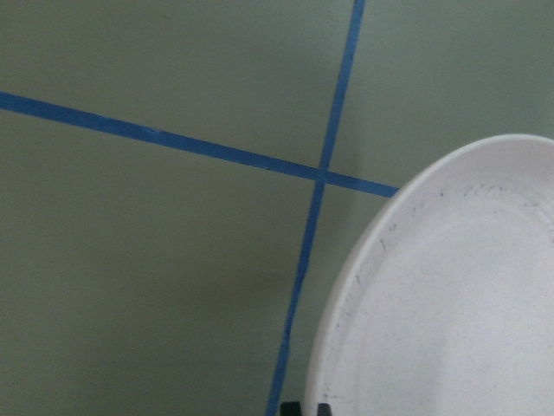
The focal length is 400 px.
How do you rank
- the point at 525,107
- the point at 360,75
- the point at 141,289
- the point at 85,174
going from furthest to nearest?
the point at 525,107 → the point at 360,75 → the point at 141,289 → the point at 85,174

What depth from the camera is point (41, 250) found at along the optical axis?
25.2 cm

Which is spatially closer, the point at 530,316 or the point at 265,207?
the point at 530,316

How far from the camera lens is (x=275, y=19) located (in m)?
0.298

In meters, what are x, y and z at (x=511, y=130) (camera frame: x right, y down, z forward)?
(0.237, -0.081, 0.408)

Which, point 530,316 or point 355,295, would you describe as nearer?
point 355,295

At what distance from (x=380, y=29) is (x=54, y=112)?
10.10 inches

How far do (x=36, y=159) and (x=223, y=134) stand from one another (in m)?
0.120

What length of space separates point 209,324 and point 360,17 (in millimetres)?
270

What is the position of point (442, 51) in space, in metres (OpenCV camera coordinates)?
(0.150, -0.144, 0.364)

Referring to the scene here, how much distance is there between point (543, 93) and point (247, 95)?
1.082 ft

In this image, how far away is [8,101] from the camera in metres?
0.238

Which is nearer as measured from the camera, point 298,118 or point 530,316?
point 530,316

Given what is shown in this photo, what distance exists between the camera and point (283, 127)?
12.17 inches

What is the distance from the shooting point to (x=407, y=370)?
0.620 ft

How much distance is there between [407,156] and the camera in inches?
14.10

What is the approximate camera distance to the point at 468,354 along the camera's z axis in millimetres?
205

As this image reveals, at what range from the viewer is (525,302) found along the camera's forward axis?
219 millimetres

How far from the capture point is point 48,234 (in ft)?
0.830

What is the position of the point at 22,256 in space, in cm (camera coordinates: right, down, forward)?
(-15.8, 2.9, 24.9)

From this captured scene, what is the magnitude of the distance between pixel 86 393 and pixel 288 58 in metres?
0.278

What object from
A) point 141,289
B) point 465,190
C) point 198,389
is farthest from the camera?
point 198,389

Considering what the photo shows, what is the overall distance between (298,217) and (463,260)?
0.140 m
